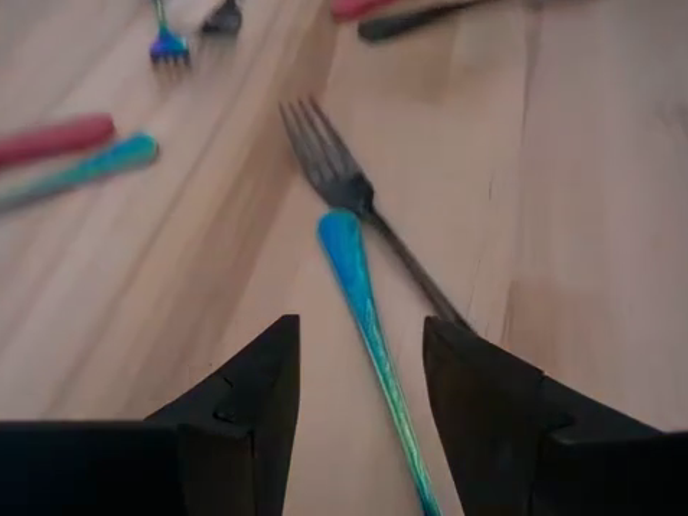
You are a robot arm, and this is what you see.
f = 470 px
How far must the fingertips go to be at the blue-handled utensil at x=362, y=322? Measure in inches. 3.2
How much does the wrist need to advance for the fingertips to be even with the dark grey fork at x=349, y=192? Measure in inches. 5.1
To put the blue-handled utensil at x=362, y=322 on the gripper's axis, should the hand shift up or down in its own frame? down
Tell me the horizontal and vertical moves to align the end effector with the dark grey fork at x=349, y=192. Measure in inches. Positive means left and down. +0.0, -0.4
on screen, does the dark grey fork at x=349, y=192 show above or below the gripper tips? above
